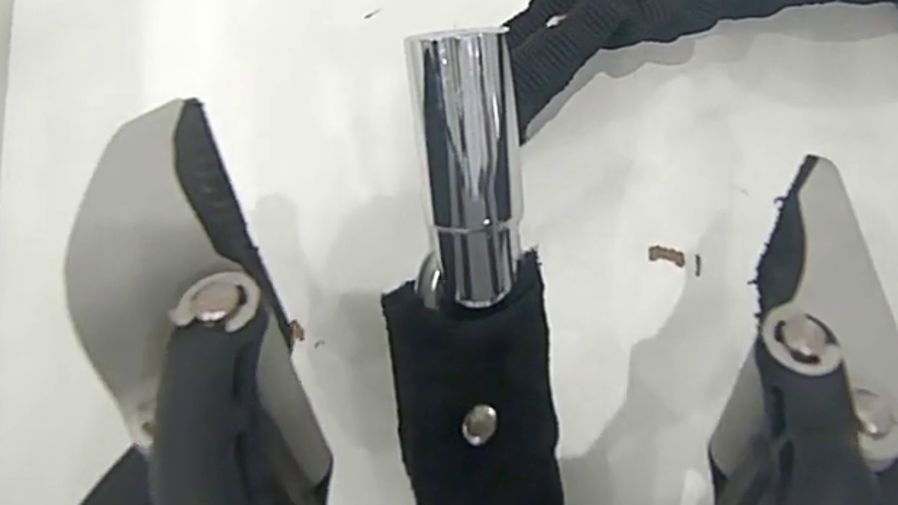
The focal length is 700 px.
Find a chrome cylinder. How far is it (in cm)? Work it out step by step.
Pixel: (463, 100)
Edges: (457, 30), (479, 308)
Span in pixels = √((479 - 457)² + (308 - 30)²) = 279 px
Actual span ≈ 4.6 cm
Distance = focal length × actual span / span in pixels = 700 × 4.6 / 279 = 11.5 cm
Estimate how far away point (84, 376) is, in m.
0.140
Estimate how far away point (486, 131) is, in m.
0.115
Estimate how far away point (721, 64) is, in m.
0.165
